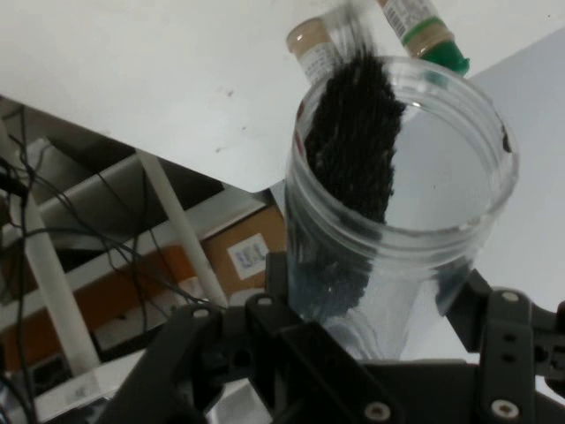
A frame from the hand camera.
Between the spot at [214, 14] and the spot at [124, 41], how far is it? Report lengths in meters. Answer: 0.065
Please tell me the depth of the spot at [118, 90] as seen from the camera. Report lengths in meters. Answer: 0.406
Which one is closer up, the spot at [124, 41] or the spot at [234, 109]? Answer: spot at [124, 41]
